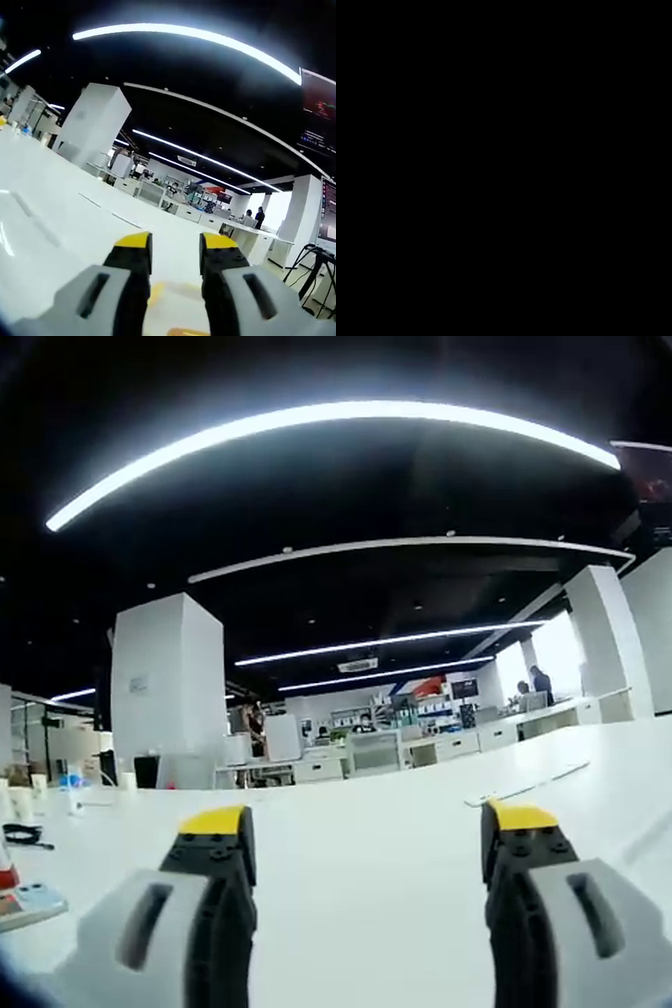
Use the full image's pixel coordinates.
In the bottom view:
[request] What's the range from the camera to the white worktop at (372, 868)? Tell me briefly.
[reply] From the viewpoint of this photo, the white worktop at (372, 868) is 29.2 cm away.
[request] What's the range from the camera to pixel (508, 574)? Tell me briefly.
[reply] From the viewpoint of this photo, pixel (508, 574) is 361.7 cm away.
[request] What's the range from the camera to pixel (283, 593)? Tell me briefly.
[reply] From the viewpoint of this photo, pixel (283, 593) is 359.9 cm away.
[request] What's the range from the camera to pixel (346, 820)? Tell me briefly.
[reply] From the viewpoint of this photo, pixel (346, 820) is 52.9 cm away.
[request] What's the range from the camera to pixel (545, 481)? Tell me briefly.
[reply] From the viewpoint of this photo, pixel (545, 481) is 196.1 cm away.
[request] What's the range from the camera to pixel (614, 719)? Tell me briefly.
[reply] From the viewpoint of this photo, pixel (614, 719) is 268.4 cm away.
